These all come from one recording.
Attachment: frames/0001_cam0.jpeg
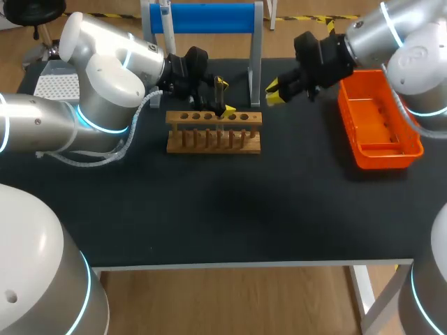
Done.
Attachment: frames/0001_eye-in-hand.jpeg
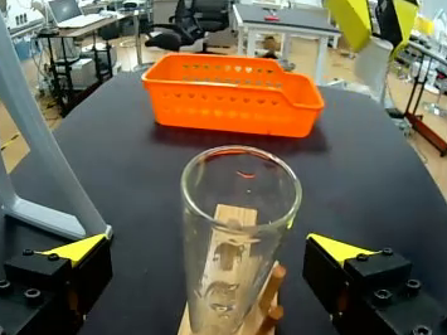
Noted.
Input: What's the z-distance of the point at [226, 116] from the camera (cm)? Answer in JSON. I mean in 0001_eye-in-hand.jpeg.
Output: {"value_cm": 41.8}
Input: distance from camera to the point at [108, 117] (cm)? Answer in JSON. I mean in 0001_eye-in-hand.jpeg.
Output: {"value_cm": 46.0}
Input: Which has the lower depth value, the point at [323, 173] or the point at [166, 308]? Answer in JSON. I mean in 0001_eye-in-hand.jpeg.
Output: {"value": "point at [166, 308]"}
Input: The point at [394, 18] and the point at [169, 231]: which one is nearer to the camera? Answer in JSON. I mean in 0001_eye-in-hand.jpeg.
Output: {"value": "point at [394, 18]"}
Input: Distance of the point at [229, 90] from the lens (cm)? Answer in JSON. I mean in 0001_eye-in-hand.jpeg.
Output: {"value_cm": 37.8}
